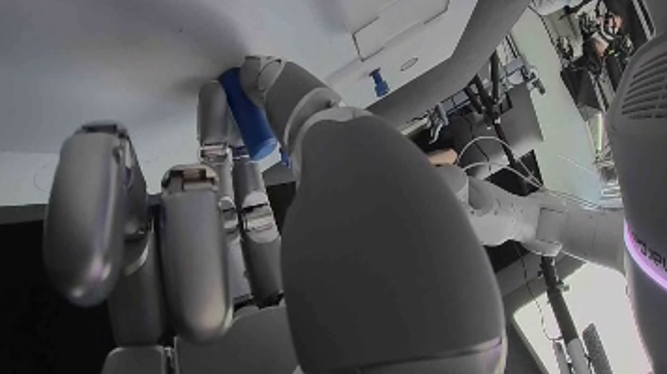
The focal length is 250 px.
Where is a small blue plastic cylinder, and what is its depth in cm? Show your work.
Position in the image: (251, 120)
Edge pixels: (228, 72), (266, 153)
Size in pixels = √((266 - 228)² + (153 - 72)²) = 89 px
Physical size ≈ 4.0 cm
Depth = focal length · physical size / size in pixels = 250 · 4.0 / 89 = 11.2 cm
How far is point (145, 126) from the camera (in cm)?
13.6
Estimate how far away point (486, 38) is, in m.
0.326
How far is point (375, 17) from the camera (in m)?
0.123
